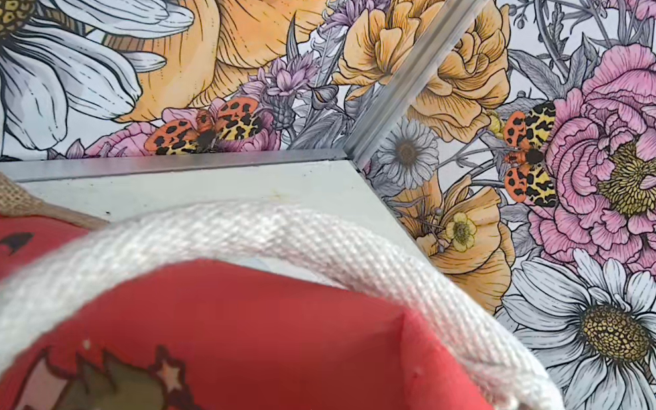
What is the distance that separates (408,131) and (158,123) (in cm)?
41.5

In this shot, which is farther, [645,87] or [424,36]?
[424,36]

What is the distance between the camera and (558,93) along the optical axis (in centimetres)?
63.3

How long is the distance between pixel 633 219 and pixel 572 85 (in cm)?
21.3

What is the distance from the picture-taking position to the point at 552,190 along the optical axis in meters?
0.654

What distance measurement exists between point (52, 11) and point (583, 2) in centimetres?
62.2

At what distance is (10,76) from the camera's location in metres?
0.421

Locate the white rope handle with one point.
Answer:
[259, 245]

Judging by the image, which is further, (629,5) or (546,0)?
(546,0)

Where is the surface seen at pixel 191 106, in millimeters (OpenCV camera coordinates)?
(-144, -103, 557)

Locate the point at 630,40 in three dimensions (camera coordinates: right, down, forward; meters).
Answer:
(0.429, -0.223, 0.562)

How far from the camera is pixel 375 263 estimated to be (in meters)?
0.106

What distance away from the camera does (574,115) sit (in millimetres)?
620

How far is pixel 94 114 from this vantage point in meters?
0.494

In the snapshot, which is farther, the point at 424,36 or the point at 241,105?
the point at 424,36

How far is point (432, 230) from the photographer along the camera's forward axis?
31.40 inches

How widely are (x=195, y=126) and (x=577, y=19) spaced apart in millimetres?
545

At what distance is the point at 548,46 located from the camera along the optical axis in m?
0.634
